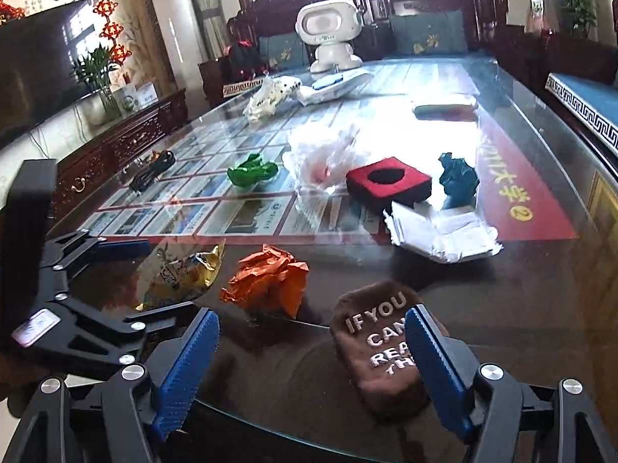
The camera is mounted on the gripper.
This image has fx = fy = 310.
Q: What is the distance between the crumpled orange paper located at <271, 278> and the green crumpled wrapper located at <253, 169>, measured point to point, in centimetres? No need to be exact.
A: I'd say 21 centimetres.
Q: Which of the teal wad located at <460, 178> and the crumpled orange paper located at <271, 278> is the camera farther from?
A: The teal wad is further away.
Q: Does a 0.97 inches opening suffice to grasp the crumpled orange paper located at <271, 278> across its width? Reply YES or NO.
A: NO.
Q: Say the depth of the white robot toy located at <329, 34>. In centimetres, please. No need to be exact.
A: About 101 centimetres from the camera.
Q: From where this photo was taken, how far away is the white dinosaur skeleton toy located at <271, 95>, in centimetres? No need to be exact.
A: It's roughly 66 centimetres from the lens.
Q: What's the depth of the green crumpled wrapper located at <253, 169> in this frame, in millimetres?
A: I'd say 372 millimetres.
